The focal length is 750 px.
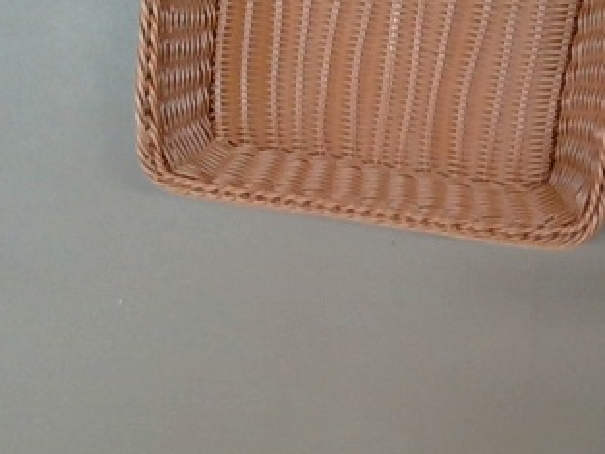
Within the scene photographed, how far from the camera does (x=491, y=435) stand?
622 mm

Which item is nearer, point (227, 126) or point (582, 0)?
point (582, 0)

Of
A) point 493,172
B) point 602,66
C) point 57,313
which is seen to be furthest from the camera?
point 57,313

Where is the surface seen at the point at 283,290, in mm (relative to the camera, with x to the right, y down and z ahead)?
(-14, 53, 631)

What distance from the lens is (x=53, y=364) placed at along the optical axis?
680 mm

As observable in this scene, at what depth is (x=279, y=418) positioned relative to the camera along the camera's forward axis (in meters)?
0.654

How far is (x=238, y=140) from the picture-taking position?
0.612 meters

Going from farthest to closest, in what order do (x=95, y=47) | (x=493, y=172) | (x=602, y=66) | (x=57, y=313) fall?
1. (x=57, y=313)
2. (x=95, y=47)
3. (x=493, y=172)
4. (x=602, y=66)

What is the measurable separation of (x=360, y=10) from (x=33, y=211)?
12.33 inches

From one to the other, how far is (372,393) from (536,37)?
320 millimetres

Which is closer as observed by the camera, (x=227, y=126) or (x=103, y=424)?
(x=227, y=126)

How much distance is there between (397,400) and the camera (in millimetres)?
631

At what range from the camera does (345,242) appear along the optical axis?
61.3 cm

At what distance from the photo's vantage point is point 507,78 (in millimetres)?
562

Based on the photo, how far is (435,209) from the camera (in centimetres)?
55.1

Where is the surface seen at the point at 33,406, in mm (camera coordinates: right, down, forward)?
(-229, 156, 691)

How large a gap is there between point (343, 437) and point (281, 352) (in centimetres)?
9.2

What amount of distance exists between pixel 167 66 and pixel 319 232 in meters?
0.171

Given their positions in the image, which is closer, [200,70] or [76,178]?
[200,70]

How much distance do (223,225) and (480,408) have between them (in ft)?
0.866

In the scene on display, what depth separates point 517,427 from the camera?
2.023 ft

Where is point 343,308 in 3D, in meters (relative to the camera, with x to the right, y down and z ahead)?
(0.035, 0.067, 0.624)

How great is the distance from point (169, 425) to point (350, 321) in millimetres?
187
